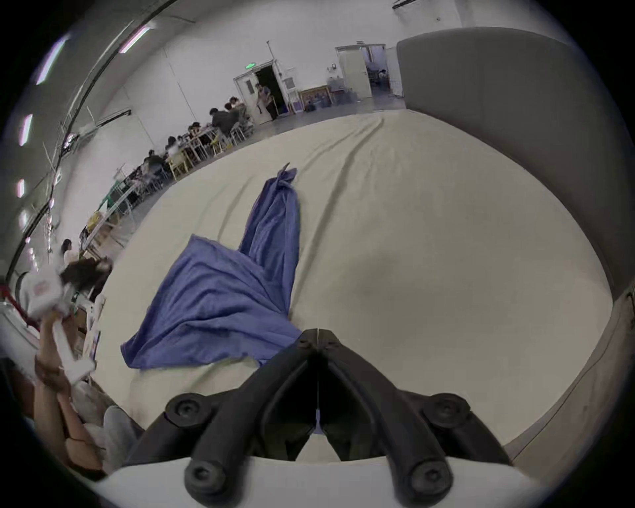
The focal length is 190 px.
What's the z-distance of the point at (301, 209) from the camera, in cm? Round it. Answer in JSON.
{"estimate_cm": 41}
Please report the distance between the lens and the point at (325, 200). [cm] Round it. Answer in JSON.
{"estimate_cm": 40}
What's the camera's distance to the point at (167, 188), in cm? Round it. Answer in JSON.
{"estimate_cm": 402}
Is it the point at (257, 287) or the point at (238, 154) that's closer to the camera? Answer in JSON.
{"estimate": "point at (257, 287)"}
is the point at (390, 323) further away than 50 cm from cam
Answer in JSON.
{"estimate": false}
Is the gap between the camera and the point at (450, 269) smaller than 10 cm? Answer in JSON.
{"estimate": false}
